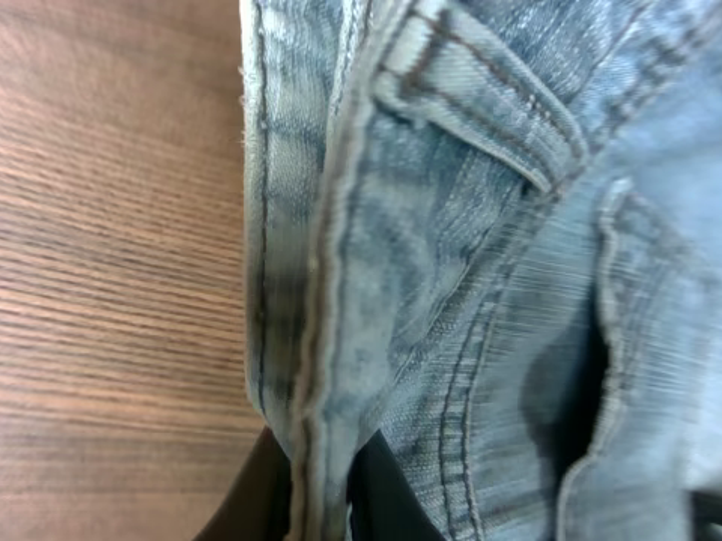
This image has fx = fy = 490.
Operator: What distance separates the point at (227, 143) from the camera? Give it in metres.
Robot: 0.127
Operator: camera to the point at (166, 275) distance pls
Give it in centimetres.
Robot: 13.1
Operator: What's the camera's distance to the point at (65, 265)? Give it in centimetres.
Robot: 12.0
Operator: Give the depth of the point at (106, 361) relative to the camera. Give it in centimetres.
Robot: 13.1
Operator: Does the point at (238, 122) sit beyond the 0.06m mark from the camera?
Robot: Yes.
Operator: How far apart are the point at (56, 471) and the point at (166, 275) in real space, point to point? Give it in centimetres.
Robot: 6.6
